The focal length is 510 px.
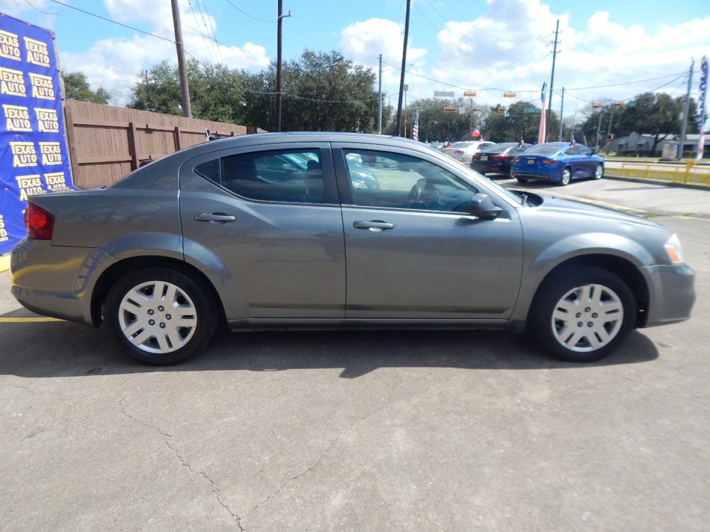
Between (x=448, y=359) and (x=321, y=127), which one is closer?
(x=448, y=359)

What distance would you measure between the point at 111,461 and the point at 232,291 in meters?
1.35

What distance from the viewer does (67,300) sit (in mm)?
3643

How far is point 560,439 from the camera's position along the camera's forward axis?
111 inches

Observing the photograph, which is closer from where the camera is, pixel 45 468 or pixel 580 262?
pixel 45 468

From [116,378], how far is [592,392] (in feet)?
10.6

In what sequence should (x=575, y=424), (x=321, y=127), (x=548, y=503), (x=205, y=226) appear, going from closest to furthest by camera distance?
1. (x=548, y=503)
2. (x=575, y=424)
3. (x=205, y=226)
4. (x=321, y=127)

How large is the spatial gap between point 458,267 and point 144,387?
230 centimetres

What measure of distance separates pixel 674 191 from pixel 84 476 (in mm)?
17768

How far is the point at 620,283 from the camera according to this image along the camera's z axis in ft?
12.1

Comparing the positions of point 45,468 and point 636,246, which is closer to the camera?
point 45,468

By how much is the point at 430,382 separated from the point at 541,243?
4.12ft

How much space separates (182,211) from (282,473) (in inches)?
76.0

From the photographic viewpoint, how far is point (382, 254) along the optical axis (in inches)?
141

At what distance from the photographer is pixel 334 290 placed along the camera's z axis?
12.0 feet

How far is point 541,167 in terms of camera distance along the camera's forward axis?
674 inches

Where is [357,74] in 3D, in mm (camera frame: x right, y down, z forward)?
(192, -16617, 44406)

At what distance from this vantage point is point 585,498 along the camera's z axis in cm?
237

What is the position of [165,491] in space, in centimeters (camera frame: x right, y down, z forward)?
(-89, 106, 241)

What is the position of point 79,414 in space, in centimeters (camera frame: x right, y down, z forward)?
(-167, 90, 311)

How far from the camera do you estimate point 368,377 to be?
11.7 ft

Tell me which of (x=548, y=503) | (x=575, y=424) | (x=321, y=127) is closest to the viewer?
(x=548, y=503)

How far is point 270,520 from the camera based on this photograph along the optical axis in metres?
2.23
